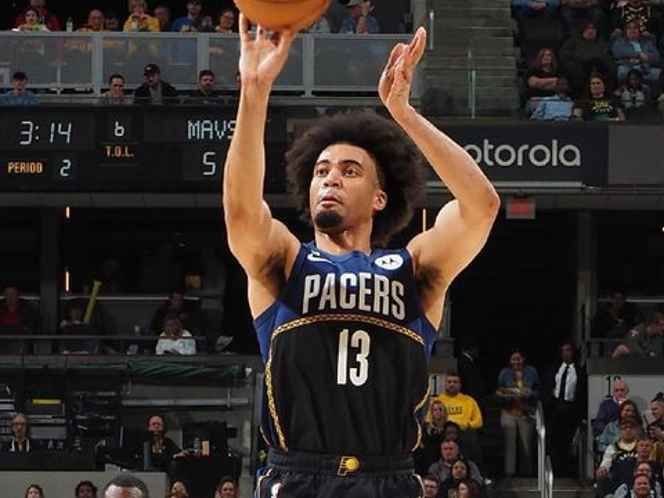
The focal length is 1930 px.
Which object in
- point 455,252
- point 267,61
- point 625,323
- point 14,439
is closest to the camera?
point 267,61

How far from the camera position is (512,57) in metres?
26.4

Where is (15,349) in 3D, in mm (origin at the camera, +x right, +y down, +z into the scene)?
(-3785, 1201, 23086)

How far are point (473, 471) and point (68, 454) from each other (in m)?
4.64

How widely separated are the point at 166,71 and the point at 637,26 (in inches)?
246

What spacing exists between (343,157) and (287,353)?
2.72ft

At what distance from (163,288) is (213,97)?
3939 millimetres

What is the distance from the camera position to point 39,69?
2426 cm

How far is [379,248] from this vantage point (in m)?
7.23

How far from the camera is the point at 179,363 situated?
2249 cm

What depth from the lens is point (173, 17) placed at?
102 ft

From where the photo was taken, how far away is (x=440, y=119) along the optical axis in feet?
80.2

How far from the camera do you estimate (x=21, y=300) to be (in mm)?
25600

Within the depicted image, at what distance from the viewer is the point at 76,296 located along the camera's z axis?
26.5 metres

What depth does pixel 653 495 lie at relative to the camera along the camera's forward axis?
20.2 m

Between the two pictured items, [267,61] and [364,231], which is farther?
[364,231]

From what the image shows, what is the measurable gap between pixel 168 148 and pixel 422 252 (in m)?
16.2

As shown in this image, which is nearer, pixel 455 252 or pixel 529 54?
pixel 455 252

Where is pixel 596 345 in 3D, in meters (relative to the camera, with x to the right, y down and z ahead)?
(3.35, 1.22, 24.49)

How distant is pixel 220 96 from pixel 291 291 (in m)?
16.8

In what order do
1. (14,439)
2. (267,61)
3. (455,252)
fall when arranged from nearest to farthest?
(267,61) < (455,252) < (14,439)

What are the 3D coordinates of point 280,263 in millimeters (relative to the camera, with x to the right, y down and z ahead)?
(-182, 51, 6763)

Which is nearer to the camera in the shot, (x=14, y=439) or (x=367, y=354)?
(x=367, y=354)
